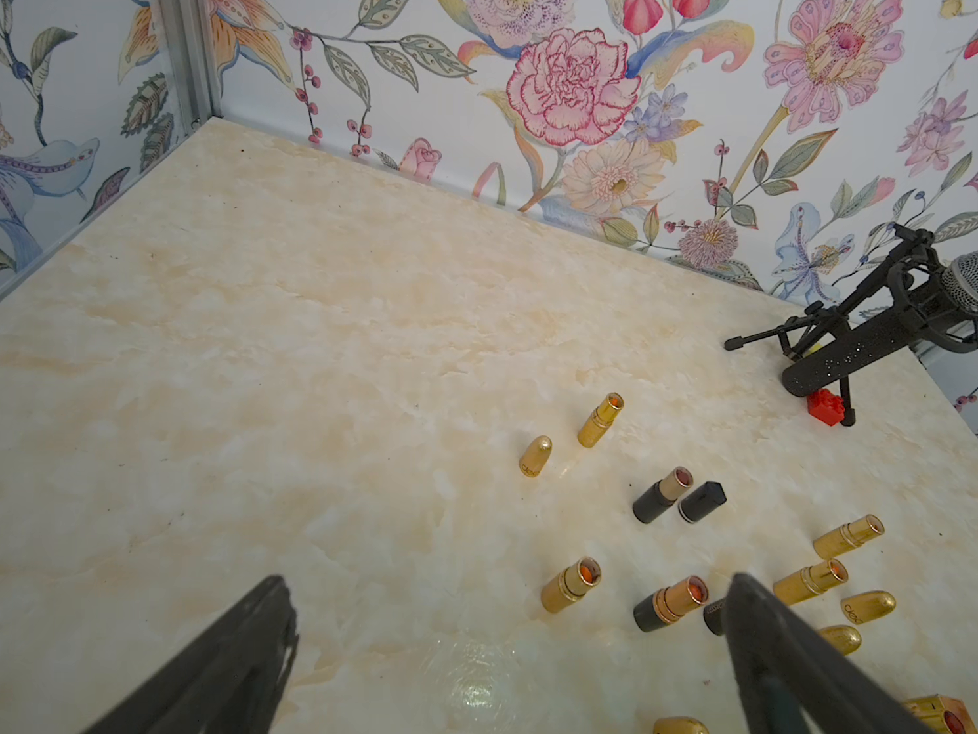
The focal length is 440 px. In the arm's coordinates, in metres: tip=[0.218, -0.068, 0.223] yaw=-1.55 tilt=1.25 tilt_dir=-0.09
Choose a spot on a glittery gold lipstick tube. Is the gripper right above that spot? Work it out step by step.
Glittery gold lipstick tube: pixel (601, 420)
Spot straight below the gripper: (386, 722)
Error right in the picture: about 0.141 m
Error up in the picture: about 0.194 m
Picture right, in the arm's axes = (cos(yaw), sin(yaw)) = (cos(-1.55), sin(-1.55)) = (0.021, -1.000)
Picture up, in the arm's axes = (-sin(yaw), cos(yaw)) = (1.000, 0.021)
Move = error right * picture right + error up * picture up = 0.141 * (0.021, -1.000) + 0.194 * (1.000, 0.021) = (0.197, -0.137) m
Target = tip + move = (0.218, -0.068) + (0.197, -0.137) = (0.415, -0.205) m
Length of the move = sqrt(0.197^2 + (-0.137)^2) = 0.240 m
Lined up (within 0.02 m)? 0.240 >= 0.02, so no
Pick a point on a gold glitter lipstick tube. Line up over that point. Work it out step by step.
Gold glitter lipstick tube: pixel (579, 579)
Spot straight below the gripper: (386, 722)
Error right in the picture: about 0.097 m
Error up in the picture: about 0.063 m
Picture right, in the arm's axes = (cos(yaw), sin(yaw)) = (cos(-1.55), sin(-1.55)) = (0.021, -1.000)
Picture up, in the arm's axes = (-sin(yaw), cos(yaw)) = (1.000, 0.021)
Move = error right * picture right + error up * picture up = 0.097 * (0.021, -1.000) + 0.063 * (1.000, 0.021) = (0.065, -0.096) m
Target = tip + move = (0.218, -0.068) + (0.065, -0.096) = (0.283, -0.164) m
Length of the move = sqrt(0.065^2 + (-0.096)^2) = 0.116 m
Already lined up (within 0.02 m)? 0.116 >= 0.02, so no
